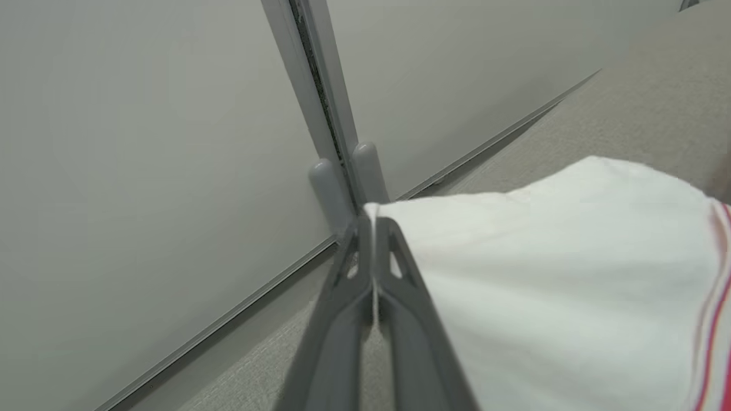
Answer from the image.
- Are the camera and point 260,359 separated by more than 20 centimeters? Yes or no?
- yes
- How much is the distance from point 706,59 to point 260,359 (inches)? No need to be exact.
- roughly 19 inches
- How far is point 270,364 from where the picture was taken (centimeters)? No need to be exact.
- Roughly 24 centimeters.
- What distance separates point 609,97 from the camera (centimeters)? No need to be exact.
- Looks like 34 centimeters.
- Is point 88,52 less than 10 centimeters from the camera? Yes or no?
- no
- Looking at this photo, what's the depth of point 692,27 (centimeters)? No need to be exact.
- I'd say 40 centimeters.
